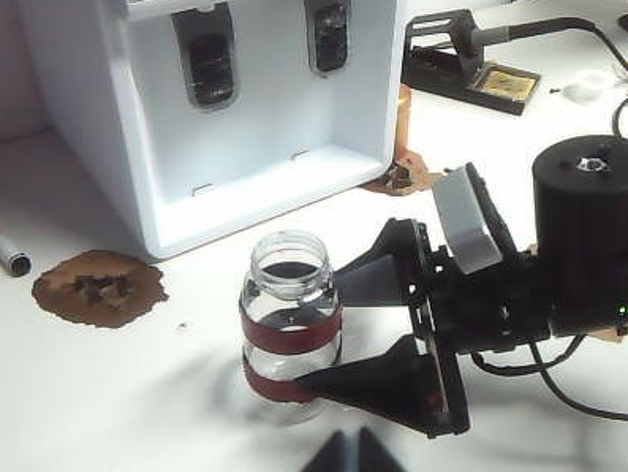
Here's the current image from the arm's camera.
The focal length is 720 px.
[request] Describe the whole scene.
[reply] A black robotic gripper reaches in from the right with its two fingers around a clear container that has dark red bands. Behind it, an open white bin lies on its side on a white surface, with a soldering iron stand at the back right. Brown, ragged-edged patches are visible on the surface, and dark jaw tips poke in at the bottom edge.
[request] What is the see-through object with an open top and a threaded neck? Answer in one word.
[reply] Jar
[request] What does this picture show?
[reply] It shows a black robotic gripper at a clear jar with red bands on a white work surface, in front of a white plastic bin.
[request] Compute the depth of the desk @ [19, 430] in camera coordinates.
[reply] 48.7 centimetres
